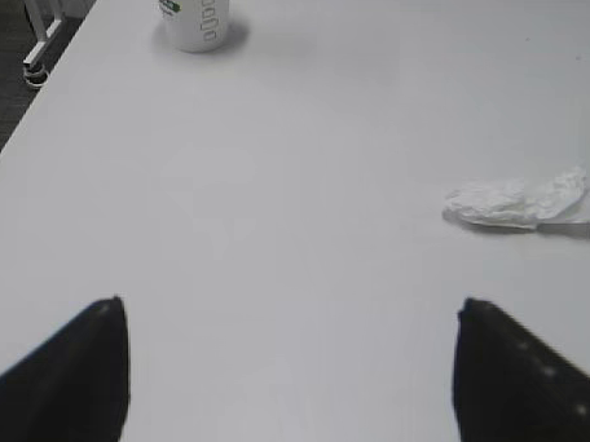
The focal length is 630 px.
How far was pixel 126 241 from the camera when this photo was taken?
0.441 m

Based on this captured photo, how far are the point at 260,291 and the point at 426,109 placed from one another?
0.756ft

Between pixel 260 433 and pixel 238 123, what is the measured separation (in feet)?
0.855

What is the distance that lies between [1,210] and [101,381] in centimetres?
39.7

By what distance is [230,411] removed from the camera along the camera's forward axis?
0.365m

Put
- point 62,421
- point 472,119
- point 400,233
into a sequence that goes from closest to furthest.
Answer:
point 62,421 < point 400,233 < point 472,119

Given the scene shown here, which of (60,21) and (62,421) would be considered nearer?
(62,421)

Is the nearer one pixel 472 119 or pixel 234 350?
pixel 234 350

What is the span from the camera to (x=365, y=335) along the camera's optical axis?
0.398m

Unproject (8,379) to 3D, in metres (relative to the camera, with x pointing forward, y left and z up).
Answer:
(0.089, 0.040, -0.022)

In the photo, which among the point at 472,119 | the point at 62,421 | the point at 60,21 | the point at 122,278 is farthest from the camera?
the point at 60,21

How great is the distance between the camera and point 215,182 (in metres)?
0.479

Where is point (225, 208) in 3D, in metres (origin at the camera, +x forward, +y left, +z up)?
(0.463, 0.051, 0.009)

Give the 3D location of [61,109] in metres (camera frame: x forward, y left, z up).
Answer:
(0.532, 0.199, 0.095)

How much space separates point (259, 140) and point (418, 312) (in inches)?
7.56

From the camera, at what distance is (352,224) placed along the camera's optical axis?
1.493ft

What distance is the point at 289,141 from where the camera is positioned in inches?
20.09

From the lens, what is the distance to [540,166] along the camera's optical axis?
1.630 ft

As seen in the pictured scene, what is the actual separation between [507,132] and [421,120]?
0.070 meters

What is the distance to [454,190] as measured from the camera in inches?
18.83

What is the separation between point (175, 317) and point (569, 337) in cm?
24.3

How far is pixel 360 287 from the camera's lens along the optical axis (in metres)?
0.420

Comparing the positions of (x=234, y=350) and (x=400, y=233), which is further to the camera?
(x=400, y=233)
